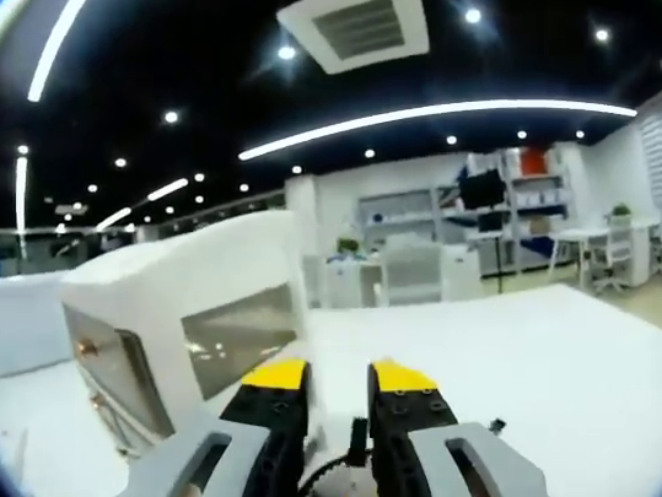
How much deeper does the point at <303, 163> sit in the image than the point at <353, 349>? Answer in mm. Approx. 4518 mm
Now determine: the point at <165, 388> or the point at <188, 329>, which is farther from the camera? The point at <188, 329>
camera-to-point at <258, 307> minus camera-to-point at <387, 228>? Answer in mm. Approx. -4845 mm
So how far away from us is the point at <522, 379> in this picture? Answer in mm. Approx. 267 mm
